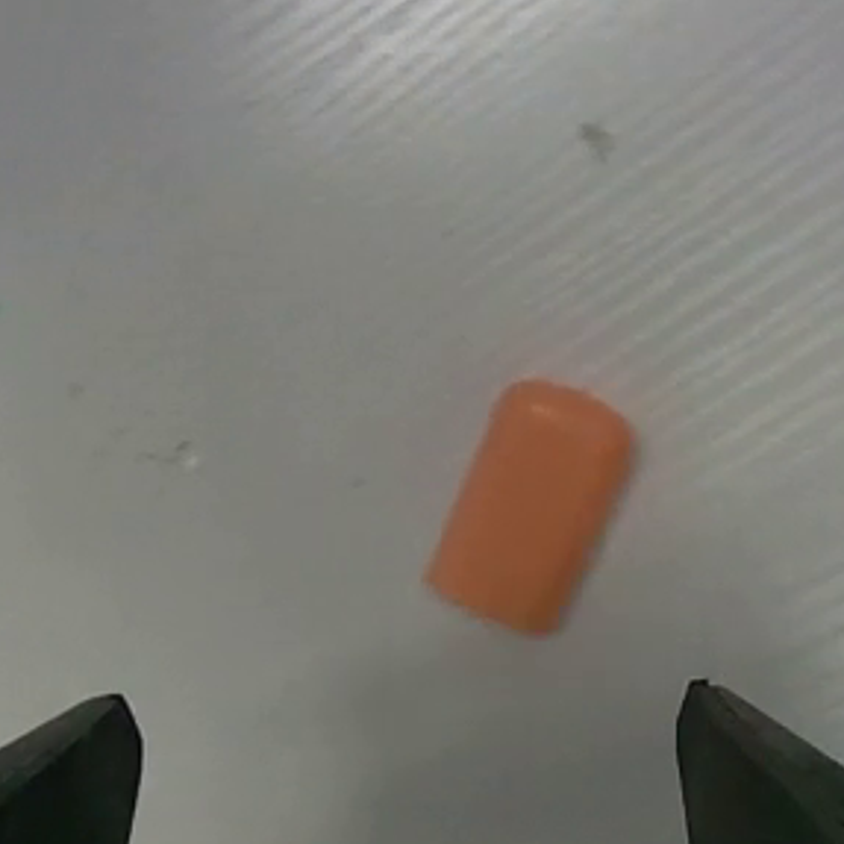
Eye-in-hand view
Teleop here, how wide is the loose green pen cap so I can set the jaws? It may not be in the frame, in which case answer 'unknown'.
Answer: unknown
